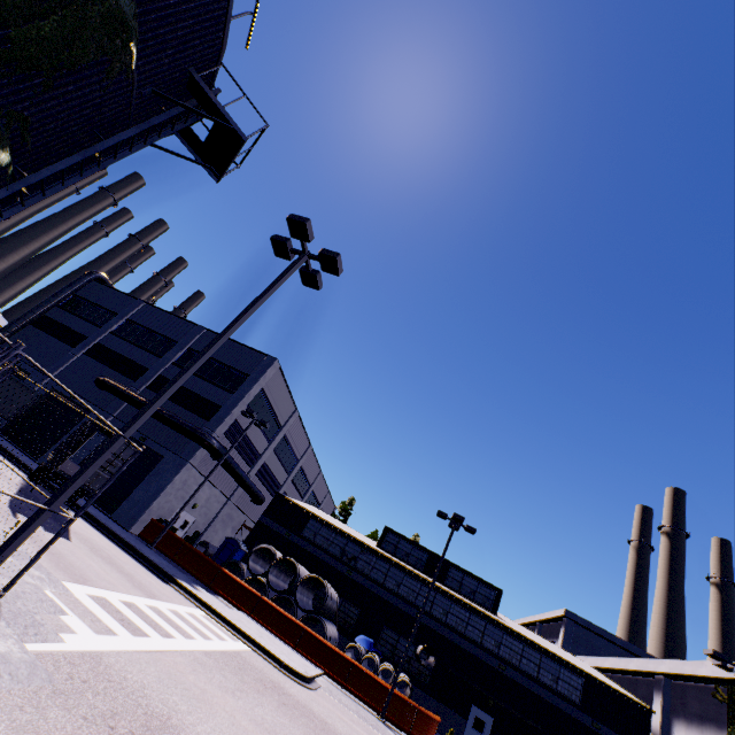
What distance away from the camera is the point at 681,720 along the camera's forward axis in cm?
2256

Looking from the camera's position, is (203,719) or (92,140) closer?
(203,719)

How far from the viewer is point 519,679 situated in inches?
972

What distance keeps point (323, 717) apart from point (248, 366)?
22.9 metres

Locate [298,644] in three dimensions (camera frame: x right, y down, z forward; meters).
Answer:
(-3.64, 14.54, 19.27)

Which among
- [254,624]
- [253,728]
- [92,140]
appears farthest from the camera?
[254,624]

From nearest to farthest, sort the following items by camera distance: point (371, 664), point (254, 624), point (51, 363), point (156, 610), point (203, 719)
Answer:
1. point (203, 719)
2. point (156, 610)
3. point (254, 624)
4. point (371, 664)
5. point (51, 363)

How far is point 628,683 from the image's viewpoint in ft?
93.9

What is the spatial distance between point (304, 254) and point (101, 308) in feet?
112

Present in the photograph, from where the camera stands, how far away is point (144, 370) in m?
30.5

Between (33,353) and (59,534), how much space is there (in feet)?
115

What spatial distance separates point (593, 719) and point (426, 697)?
34.4ft

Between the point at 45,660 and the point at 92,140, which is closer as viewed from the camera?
the point at 45,660

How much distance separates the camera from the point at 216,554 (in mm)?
26891

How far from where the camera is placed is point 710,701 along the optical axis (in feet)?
69.5

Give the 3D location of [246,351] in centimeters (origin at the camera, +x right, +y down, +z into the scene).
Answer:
(-1026, -131, 3112)

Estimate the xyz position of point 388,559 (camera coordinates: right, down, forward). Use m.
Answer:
(1.70, 15.42, 29.45)

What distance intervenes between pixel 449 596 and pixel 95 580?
80.9 ft

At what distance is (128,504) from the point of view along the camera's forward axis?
23688 millimetres

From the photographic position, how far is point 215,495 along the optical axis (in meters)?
29.7

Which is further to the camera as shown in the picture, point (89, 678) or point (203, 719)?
point (203, 719)

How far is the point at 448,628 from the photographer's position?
26.5 metres

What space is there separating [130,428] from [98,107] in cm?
729
